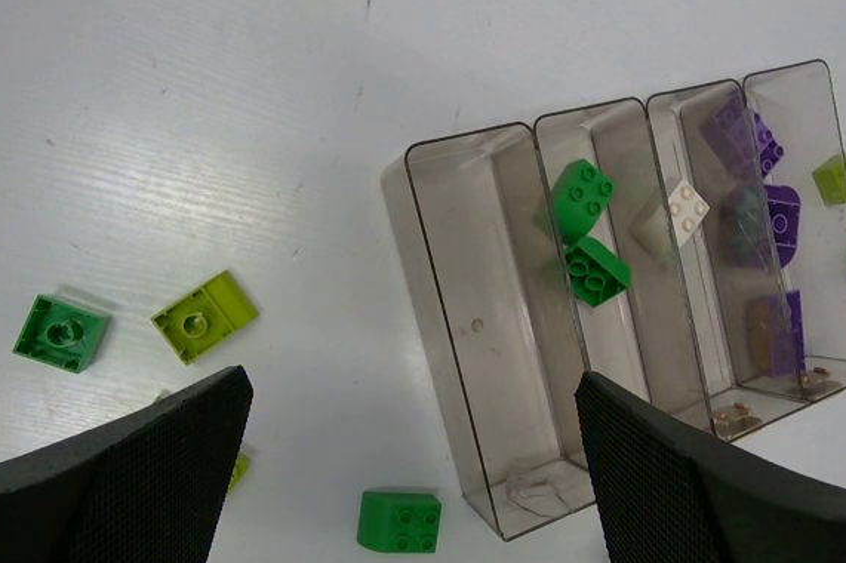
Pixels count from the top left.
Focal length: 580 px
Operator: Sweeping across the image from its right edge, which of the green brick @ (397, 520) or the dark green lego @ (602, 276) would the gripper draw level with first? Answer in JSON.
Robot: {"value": "the dark green lego"}
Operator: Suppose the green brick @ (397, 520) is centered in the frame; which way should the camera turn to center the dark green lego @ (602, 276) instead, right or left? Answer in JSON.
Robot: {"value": "right"}
